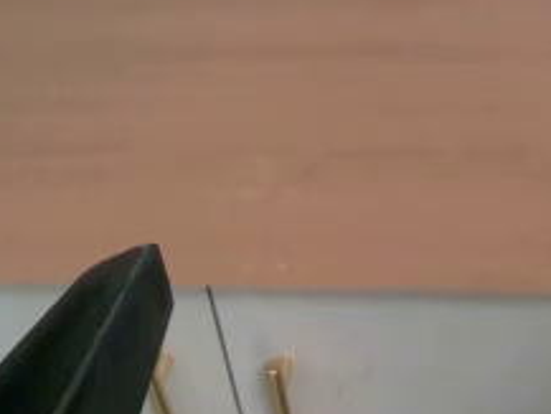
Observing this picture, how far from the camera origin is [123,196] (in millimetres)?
531

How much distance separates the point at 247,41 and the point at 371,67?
10.8cm

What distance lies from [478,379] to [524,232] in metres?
0.10

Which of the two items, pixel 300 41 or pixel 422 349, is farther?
pixel 300 41

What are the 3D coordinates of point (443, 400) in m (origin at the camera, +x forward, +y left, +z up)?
(0.523, -0.110, -0.126)

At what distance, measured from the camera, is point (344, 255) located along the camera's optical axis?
1.526 feet

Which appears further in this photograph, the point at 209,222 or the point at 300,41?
the point at 300,41

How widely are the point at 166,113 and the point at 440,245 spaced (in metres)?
0.24

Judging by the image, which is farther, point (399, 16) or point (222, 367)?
point (399, 16)

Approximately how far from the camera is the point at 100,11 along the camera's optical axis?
2.474 ft

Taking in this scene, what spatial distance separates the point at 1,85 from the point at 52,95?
0.05m

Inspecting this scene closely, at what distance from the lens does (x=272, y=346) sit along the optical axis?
510 millimetres

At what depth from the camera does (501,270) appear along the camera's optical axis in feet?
1.45

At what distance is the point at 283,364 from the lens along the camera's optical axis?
51.5 centimetres

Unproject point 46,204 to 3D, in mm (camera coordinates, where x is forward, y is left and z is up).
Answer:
(535, 135, 0)

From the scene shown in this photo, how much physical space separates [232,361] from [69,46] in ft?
1.03

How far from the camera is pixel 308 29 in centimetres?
69.5

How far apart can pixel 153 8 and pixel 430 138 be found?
0.31 meters

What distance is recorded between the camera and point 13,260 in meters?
0.50

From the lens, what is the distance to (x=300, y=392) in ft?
1.76

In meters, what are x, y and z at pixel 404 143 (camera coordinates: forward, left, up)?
(0.545, -0.087, 0.042)
